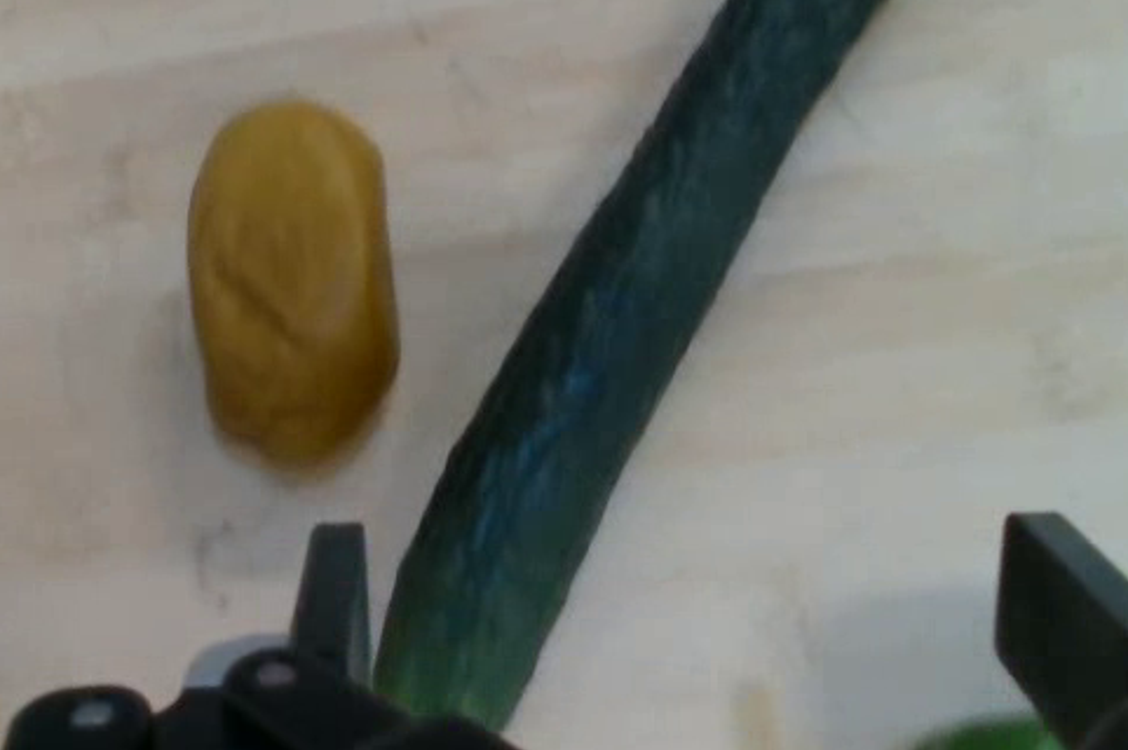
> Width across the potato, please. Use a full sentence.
The potato is approximately 5 cm in width.
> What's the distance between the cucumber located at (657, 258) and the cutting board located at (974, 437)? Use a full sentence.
As the crow flies, the cucumber to the cutting board is 9 cm.
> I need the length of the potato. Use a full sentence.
In the real world, the longest dimension of the potato is about 9 cm.
